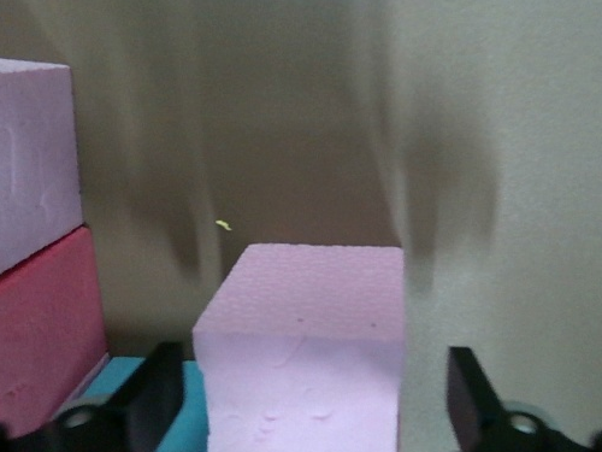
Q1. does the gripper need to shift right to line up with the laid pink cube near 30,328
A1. Nope

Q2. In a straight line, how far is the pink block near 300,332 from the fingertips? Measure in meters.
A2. 0.049 meters

